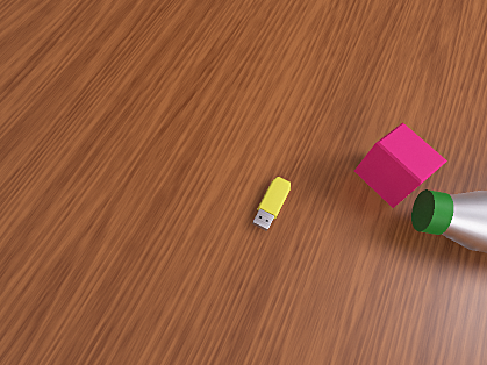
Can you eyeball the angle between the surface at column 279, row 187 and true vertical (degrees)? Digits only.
88
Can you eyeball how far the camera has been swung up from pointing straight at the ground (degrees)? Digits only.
30
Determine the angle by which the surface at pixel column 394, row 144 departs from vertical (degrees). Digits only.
90
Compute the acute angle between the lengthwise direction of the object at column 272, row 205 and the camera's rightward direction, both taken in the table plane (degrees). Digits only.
65
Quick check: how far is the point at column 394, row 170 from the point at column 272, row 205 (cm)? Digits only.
8.8
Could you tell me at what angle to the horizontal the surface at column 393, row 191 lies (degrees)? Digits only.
90
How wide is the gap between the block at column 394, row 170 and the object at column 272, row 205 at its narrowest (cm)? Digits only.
5.5
